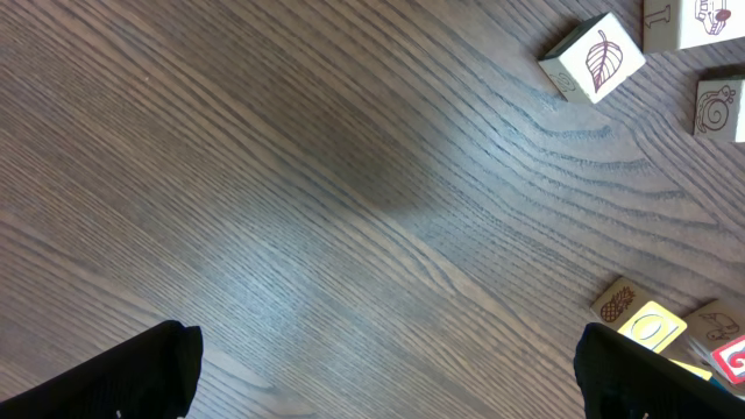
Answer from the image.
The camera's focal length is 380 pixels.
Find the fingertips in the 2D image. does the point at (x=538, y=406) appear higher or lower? lower
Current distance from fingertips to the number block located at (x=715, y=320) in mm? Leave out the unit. 255
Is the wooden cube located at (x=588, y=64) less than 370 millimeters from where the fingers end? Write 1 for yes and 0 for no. 1
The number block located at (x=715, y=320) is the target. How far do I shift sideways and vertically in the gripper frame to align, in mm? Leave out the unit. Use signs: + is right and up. 212, -91
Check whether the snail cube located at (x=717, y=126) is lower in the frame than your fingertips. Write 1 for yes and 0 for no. 0
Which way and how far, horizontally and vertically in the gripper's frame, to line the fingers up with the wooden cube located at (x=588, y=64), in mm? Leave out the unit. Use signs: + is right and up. 102, 56
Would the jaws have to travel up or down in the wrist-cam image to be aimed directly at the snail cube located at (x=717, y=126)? up
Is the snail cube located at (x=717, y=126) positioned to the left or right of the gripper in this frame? right
